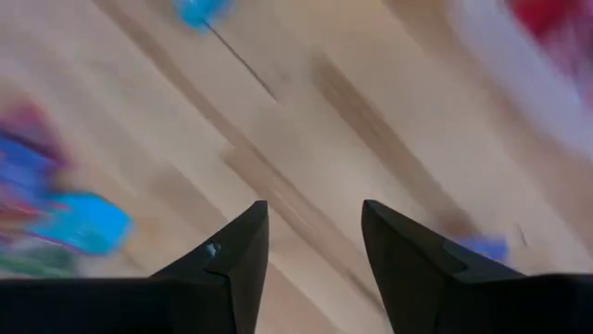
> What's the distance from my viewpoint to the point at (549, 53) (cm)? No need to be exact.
The point at (549, 53) sits about 17 centimetres away.
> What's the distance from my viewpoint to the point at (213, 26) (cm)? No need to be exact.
The point at (213, 26) sits about 19 centimetres away.
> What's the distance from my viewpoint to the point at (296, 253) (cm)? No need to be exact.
The point at (296, 253) sits about 23 centimetres away.
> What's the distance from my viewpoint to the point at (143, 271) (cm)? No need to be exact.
The point at (143, 271) sits about 25 centimetres away.
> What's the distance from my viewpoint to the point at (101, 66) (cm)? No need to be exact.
The point at (101, 66) sits about 21 centimetres away.
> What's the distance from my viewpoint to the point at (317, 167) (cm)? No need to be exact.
The point at (317, 167) sits about 21 centimetres away.
